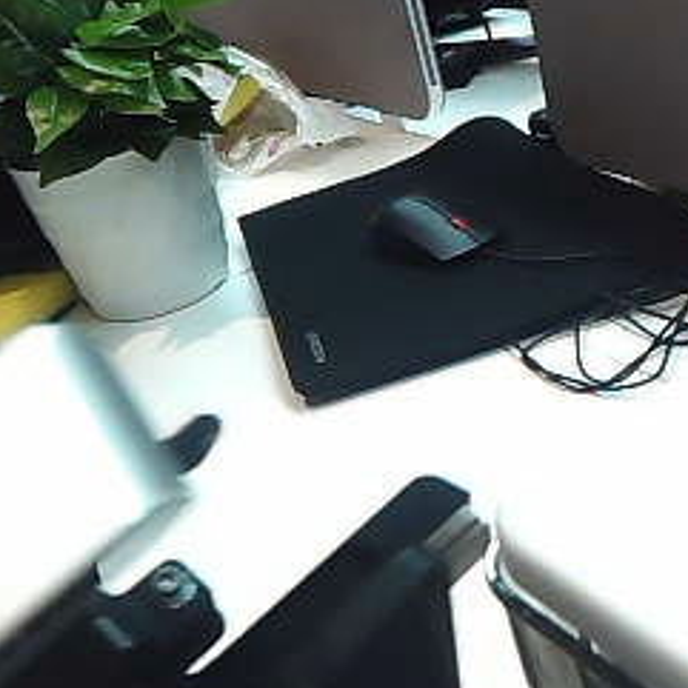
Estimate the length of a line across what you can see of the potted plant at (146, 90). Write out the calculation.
Actual span ≈ 17.8 cm
Edge pixels: (15, 174), (220, 45)
Span in the image = √((220 - 15)² + (174 - 45)²) = 242 px
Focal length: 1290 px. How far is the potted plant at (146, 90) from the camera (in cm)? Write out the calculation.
Distance from the camera = focal length · actual span / span in the image = 1290 · 17.8 / 242 = 94.9 cm
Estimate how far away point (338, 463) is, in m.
0.740
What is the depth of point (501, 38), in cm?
143.0
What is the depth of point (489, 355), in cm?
80.7
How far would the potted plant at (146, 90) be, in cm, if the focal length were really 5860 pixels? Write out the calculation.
Distance from the camera = focal length · actual span / span in the image = 5860 · 17.8 / 242 = 431.0 cm
